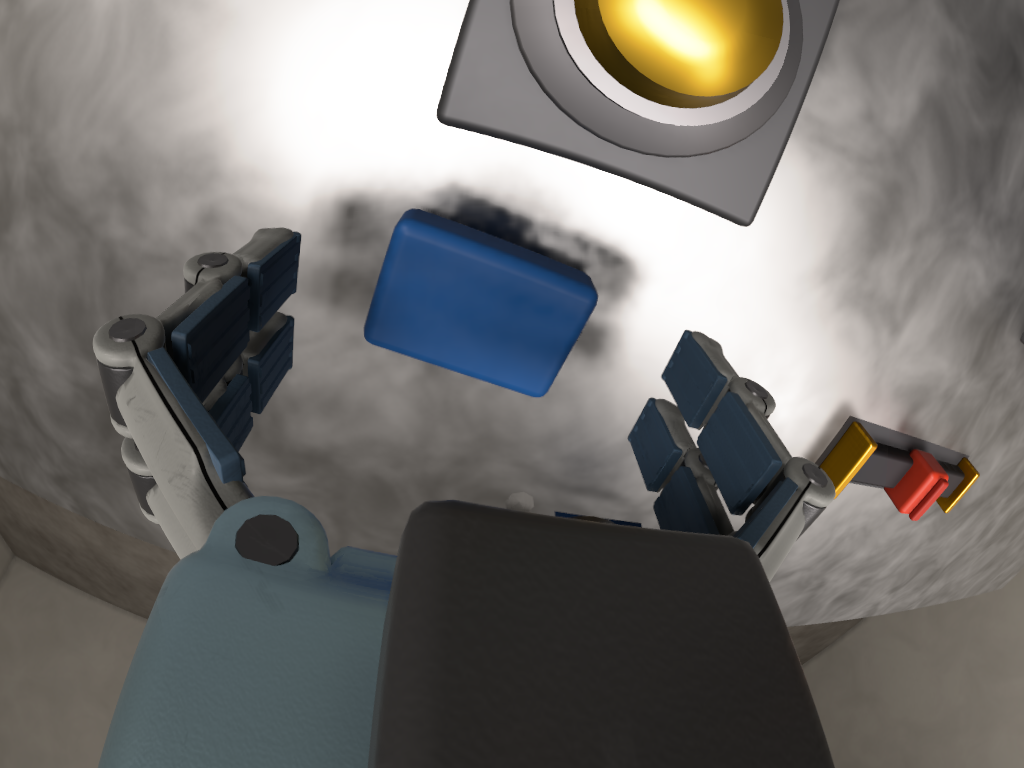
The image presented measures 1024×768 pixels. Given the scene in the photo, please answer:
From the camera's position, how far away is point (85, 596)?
2065 mm

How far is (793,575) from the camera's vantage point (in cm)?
32.3

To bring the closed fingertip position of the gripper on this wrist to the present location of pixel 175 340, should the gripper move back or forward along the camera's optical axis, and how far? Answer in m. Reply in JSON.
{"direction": "back", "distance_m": 0.075}

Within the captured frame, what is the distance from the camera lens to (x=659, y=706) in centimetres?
2.4

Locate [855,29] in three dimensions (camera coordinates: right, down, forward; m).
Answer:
(0.133, -0.137, 0.116)

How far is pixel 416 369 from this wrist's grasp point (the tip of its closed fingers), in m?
0.060

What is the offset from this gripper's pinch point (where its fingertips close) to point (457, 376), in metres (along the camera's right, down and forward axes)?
(-0.014, 0.009, 0.054)

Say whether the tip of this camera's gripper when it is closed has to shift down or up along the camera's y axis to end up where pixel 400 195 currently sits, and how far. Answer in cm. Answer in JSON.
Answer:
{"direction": "up", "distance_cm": 5.4}

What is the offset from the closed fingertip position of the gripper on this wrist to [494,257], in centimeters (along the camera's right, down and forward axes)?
(0.3, -2.9, 0.3)

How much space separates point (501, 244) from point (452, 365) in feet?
0.154

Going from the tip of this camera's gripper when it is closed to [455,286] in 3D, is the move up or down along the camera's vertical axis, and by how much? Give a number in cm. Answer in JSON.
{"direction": "up", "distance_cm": 2.0}

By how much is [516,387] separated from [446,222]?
2.58 inches

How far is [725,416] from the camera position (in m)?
0.118

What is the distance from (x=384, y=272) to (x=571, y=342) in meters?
0.069

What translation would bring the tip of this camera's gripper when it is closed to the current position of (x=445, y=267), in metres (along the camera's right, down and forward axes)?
(-0.013, -0.025, 0.003)

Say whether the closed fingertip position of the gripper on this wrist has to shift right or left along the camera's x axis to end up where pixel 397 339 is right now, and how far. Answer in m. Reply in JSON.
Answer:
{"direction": "left", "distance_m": 0.031}

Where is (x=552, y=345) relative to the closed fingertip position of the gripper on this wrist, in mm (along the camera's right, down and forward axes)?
(23, -1, 21)

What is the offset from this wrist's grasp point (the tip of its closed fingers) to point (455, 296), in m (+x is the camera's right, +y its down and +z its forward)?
(-0.010, -0.017, 0.009)

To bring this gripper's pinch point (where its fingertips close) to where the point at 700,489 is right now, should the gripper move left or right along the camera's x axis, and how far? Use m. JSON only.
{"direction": "right", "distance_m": 0.063}

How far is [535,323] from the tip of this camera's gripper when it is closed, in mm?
25
